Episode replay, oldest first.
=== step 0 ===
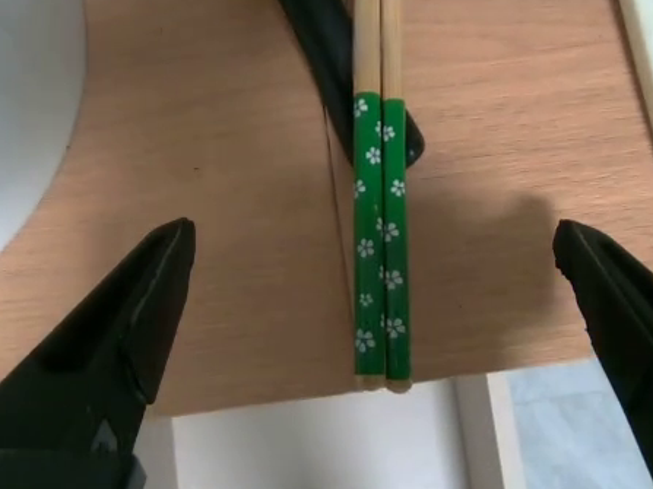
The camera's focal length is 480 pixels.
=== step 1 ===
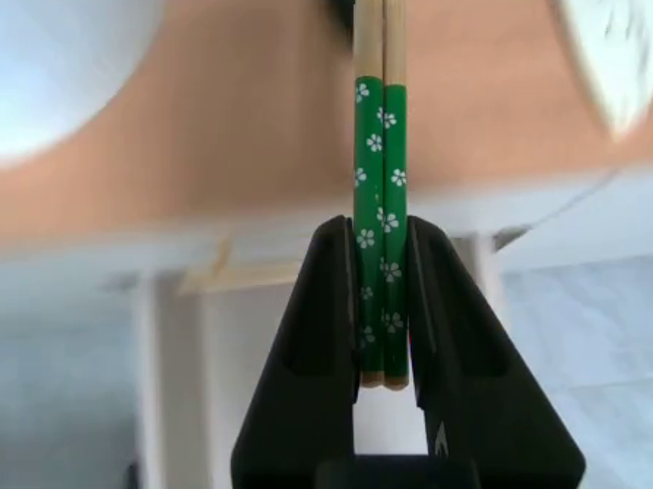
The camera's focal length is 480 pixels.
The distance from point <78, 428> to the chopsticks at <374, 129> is 103 cm.
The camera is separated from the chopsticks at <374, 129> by 13 cm.
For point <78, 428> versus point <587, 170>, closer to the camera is point <587, 170>.
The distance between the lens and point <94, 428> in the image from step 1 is 94 cm.
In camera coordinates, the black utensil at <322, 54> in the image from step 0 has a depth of 15 cm.
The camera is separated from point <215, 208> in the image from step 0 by 15 cm.
